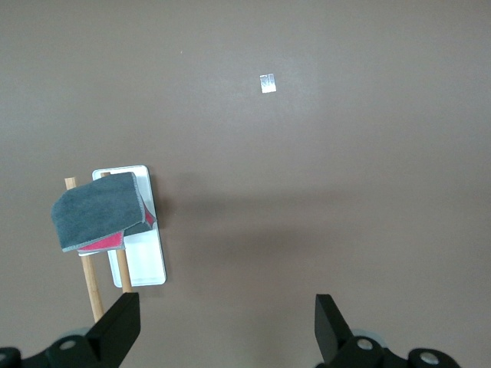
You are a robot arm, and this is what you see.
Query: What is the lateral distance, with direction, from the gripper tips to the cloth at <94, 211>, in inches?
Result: Left 8.5in.
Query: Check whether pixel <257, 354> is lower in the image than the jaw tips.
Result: Yes.
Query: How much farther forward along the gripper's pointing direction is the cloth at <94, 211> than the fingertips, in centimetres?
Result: 27.5cm.
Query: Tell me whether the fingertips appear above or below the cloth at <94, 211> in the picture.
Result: Below.
